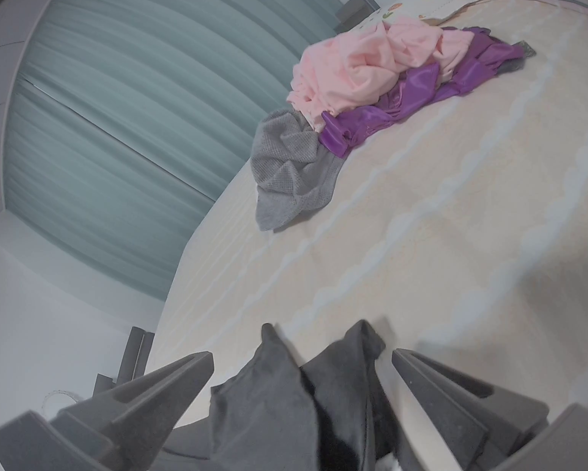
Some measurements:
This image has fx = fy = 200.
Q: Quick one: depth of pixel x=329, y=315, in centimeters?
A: About 15.2 cm.
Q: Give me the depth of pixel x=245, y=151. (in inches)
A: About 53.5 in.
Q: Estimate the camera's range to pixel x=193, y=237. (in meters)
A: About 1.219 m.
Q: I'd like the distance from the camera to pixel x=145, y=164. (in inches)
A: About 49.7 in.
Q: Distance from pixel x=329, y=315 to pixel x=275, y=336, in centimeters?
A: About 5.8 cm.
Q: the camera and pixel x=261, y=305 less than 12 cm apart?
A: No.
